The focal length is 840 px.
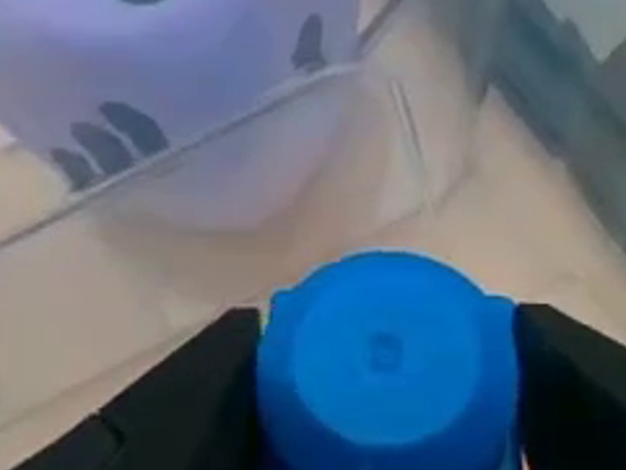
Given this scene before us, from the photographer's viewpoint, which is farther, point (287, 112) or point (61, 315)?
point (61, 315)

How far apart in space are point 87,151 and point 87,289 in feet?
0.170

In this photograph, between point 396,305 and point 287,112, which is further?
point 287,112

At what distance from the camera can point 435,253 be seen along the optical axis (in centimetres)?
22.4

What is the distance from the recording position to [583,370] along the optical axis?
84 mm

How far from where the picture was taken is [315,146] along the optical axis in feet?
0.704

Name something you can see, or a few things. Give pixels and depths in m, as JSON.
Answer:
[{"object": "round-topped blue block", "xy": [383, 375], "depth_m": 0.081}, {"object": "purple die", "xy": [164, 22], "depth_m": 0.164}]

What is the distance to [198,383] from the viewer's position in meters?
0.080

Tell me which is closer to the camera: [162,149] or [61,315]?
[162,149]

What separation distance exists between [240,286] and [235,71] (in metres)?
0.069

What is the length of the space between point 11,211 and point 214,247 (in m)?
0.056

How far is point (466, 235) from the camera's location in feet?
0.737

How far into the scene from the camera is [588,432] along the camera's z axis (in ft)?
0.271

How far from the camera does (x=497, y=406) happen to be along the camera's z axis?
84mm

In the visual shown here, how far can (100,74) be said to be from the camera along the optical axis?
0.565 feet

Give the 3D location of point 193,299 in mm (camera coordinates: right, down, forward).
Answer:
(-32, 17, 227)

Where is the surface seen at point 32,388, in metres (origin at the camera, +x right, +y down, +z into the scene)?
(-0.075, 0.041, 0.225)
